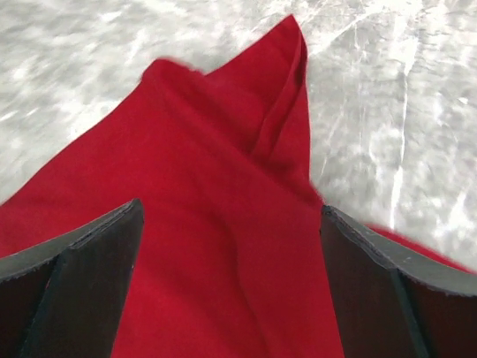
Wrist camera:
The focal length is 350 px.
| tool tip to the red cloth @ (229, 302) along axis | 1.1 centimeters. |
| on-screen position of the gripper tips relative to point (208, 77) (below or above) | Below. |
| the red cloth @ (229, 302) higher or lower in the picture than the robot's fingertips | Lower. |
